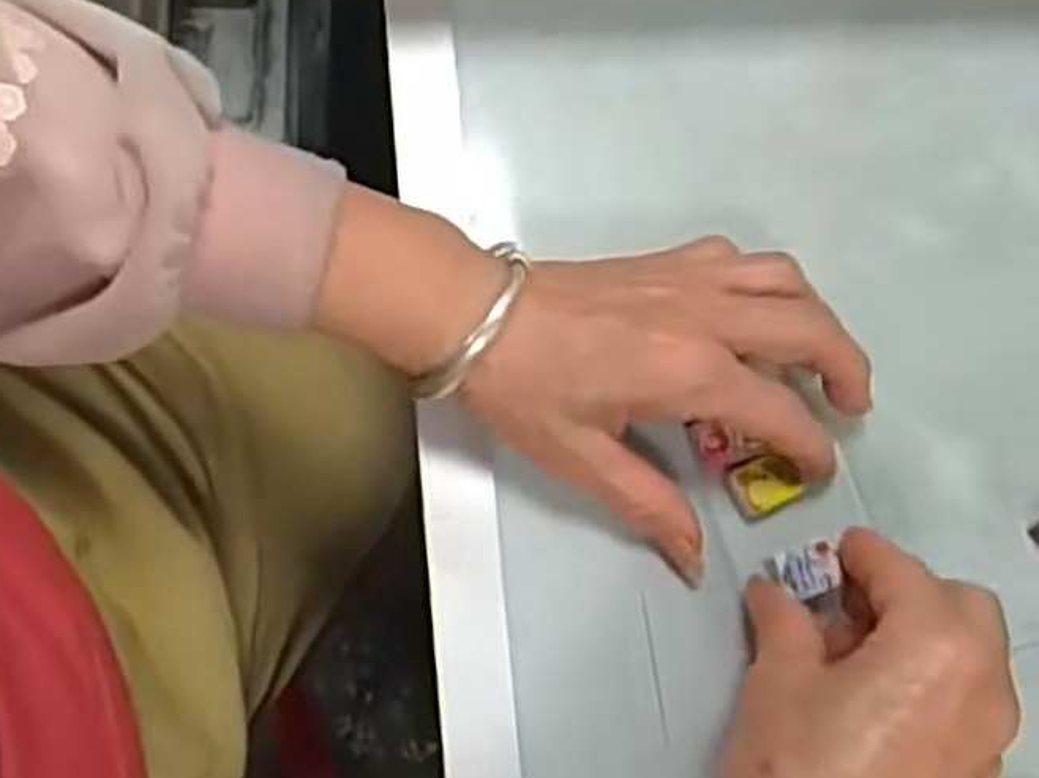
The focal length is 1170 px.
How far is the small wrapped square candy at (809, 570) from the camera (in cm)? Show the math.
Opposite edges: (767, 567), (838, 543)
Actual size ≈ 2.4 cm
Size in pixels = sqrt((838 - 767)^2 + (567 - 543)^2) = 75 px
Depth = focal length * actual size / size in pixels = 1170 * 2.4 / 75 = 37.4 cm
